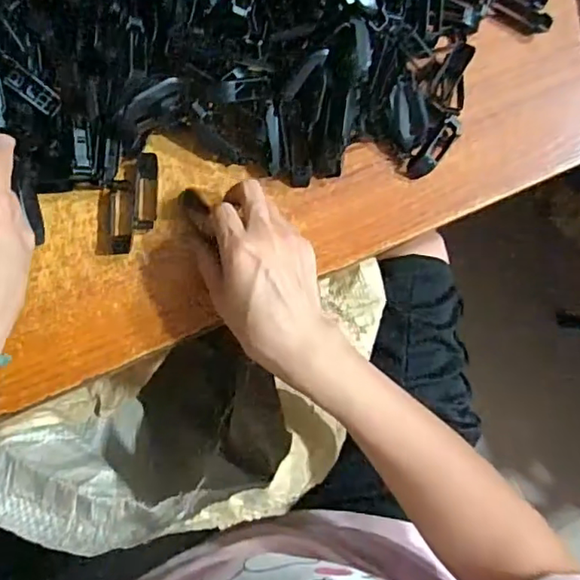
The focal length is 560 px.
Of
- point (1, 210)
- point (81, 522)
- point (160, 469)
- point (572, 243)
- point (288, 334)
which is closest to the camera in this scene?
point (1, 210)

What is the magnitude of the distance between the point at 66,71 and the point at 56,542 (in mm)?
339

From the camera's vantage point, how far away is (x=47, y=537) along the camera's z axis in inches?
16.88

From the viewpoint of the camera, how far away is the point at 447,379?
0.539m

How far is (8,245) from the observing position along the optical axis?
1.027 ft

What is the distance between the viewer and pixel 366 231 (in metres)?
0.429

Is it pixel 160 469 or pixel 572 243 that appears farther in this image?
pixel 572 243

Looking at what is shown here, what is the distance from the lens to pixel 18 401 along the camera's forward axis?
0.385m

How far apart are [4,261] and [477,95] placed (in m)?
0.373

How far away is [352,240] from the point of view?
42.6 centimetres

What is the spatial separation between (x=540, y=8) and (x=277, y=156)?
0.867ft

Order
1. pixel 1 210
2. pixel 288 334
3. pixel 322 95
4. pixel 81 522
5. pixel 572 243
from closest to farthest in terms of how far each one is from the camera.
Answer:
1. pixel 1 210
2. pixel 288 334
3. pixel 322 95
4. pixel 81 522
5. pixel 572 243

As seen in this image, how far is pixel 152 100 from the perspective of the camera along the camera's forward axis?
39.4cm

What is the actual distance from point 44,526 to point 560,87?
0.526 meters

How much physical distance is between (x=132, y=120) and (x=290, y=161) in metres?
0.121

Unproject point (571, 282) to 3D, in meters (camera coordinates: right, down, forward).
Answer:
(0.489, -0.025, 1.027)

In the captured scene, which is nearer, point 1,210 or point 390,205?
point 1,210

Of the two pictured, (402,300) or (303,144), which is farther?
(402,300)

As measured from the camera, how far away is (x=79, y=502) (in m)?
0.427

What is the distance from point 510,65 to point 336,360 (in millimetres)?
289

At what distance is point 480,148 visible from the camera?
442mm

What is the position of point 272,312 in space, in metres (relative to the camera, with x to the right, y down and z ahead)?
(-0.012, 0.011, 0.352)

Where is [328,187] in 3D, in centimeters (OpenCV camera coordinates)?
(2.9, -8.2, 43.0)
